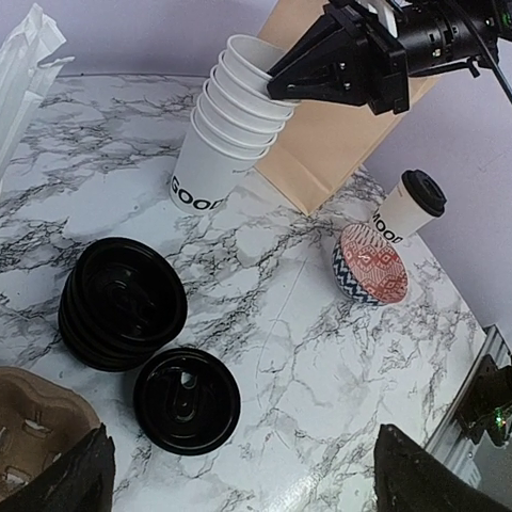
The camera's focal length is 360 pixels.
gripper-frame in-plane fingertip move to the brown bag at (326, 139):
10.9 centimetres to the right and 5.0 centimetres up
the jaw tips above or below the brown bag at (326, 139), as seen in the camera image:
below
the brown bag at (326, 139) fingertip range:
41.9 centimetres
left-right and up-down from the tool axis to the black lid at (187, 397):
4.6 centimetres to the left and 13.6 centimetres down
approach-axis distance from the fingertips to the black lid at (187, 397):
15.2 centimetres
